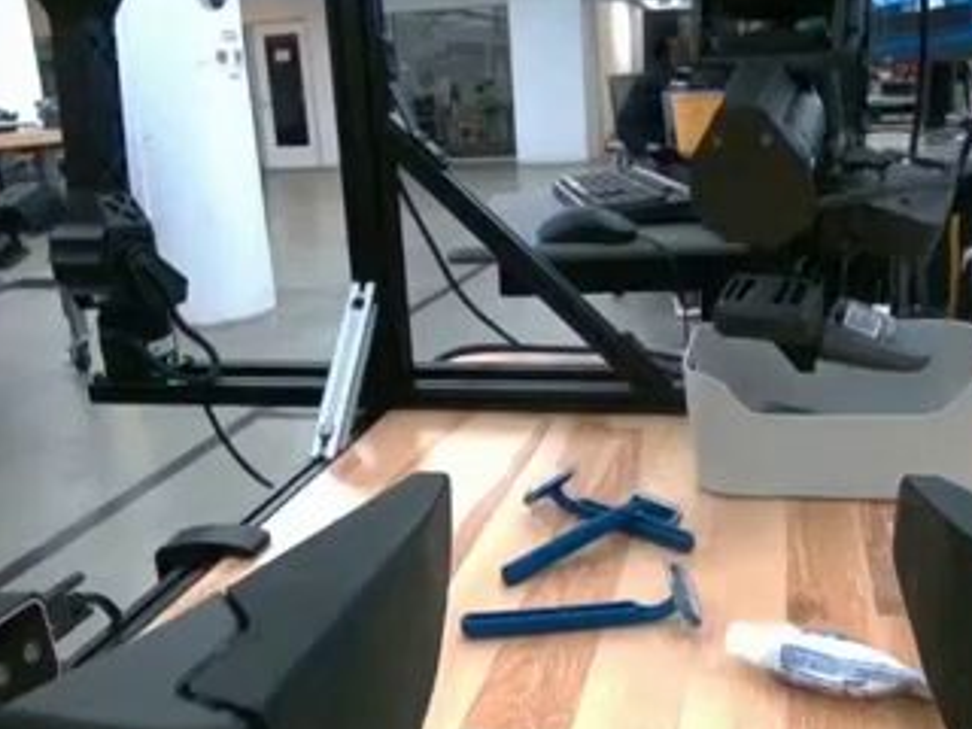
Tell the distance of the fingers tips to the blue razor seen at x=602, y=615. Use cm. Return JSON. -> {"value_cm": 38.6}
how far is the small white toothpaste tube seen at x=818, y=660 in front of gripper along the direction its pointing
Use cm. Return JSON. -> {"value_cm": 24.6}
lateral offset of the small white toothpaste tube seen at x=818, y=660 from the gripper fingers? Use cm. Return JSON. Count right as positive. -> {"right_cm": 8.8}
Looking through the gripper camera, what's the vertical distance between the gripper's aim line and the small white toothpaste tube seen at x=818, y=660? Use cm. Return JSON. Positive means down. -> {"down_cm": 21.5}
